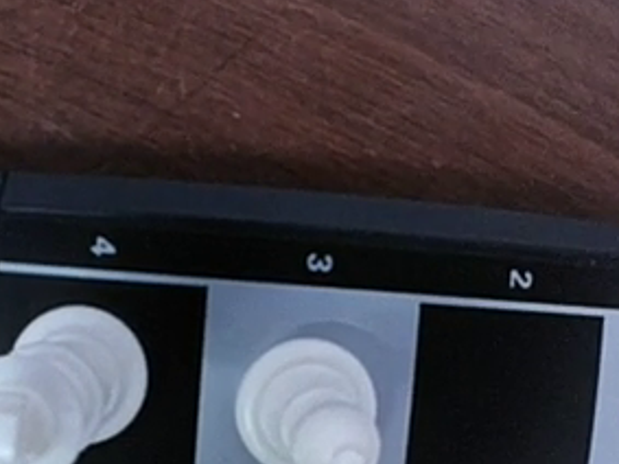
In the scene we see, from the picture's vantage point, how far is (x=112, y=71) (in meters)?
0.123

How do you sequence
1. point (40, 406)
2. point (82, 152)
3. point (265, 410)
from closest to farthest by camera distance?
point (40, 406), point (265, 410), point (82, 152)

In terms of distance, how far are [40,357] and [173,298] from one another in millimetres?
35

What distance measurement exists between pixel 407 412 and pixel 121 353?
43mm

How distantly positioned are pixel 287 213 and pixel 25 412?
0.056 meters

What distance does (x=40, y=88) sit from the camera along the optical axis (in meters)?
0.121

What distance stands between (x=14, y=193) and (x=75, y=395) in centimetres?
4.4

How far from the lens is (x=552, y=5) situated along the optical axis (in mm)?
134

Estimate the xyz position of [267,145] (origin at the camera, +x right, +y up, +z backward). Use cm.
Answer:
(-0.7, 1.5, -12.5)

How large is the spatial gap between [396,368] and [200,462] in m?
0.032

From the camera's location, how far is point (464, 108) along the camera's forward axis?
130mm

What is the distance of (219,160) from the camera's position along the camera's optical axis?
0.124 m

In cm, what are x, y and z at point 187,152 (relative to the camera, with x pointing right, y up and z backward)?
(-2.1, 1.4, -12.4)

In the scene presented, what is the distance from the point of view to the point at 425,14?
0.131 meters

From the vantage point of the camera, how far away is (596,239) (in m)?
0.115

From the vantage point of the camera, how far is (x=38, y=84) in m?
0.121

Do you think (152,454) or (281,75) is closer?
(152,454)

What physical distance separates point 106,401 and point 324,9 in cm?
7.7

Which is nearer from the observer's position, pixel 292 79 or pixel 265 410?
pixel 265 410

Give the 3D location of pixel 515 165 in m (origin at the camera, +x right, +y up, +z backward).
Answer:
(0.037, 0.012, -0.131)

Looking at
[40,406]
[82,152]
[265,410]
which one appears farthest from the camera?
[82,152]

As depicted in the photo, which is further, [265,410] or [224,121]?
[224,121]

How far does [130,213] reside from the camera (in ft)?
0.348
